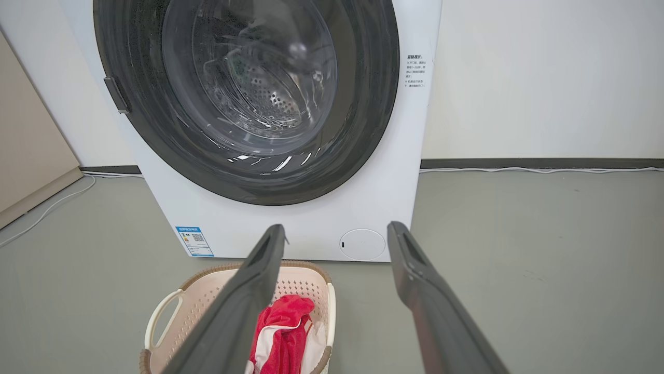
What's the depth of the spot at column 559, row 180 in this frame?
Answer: 95.8 centimetres
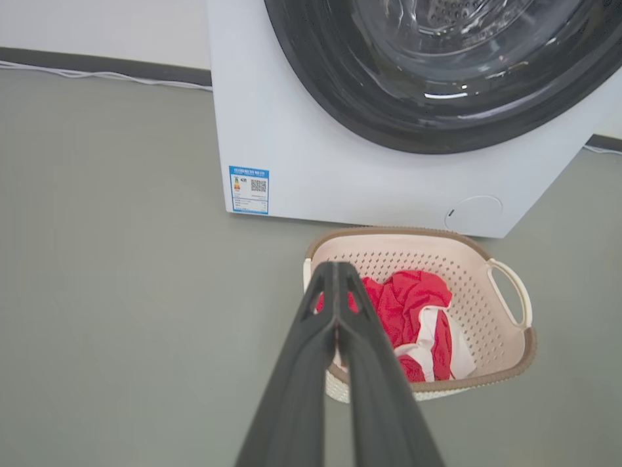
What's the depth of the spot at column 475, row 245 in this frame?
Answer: 51.2 centimetres
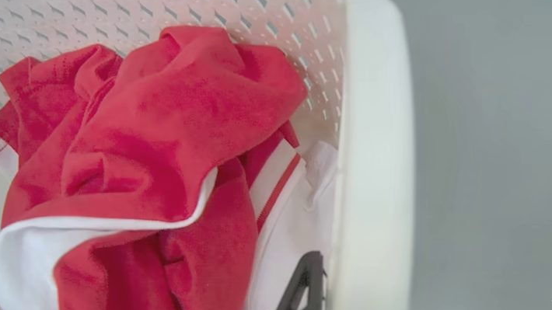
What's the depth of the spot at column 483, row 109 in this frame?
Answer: 31.8 centimetres
